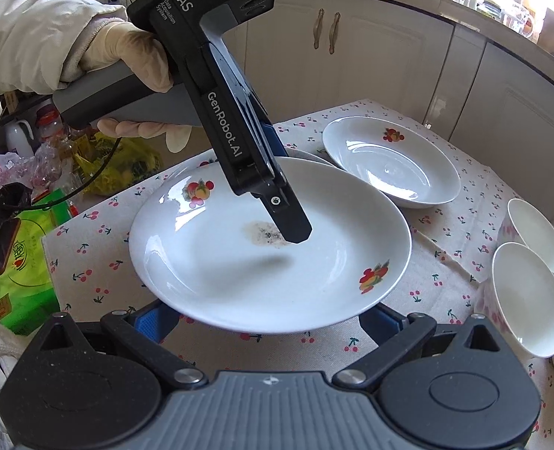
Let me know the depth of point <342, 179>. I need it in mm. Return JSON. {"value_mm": 192}
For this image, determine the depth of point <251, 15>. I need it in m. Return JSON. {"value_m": 0.165}
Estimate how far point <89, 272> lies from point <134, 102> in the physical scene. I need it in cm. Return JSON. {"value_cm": 14.0}
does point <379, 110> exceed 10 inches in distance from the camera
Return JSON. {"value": true}
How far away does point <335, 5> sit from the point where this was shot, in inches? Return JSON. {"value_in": 24.0}
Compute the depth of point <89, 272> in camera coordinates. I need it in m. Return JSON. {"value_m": 0.190}
